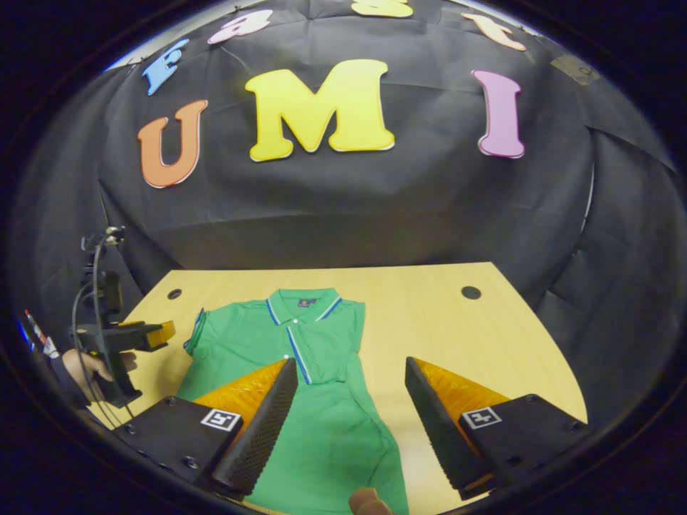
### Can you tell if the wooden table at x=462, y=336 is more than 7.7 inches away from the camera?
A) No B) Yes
B

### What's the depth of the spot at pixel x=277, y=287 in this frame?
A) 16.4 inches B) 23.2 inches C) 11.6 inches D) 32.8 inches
B

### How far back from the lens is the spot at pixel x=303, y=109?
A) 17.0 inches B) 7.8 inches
A

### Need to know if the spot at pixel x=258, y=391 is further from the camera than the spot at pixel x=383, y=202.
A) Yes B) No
B

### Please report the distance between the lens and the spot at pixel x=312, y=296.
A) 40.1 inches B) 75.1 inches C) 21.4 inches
C

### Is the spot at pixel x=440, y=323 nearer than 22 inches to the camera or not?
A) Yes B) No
A

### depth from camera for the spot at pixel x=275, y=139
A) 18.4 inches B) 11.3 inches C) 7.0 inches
A

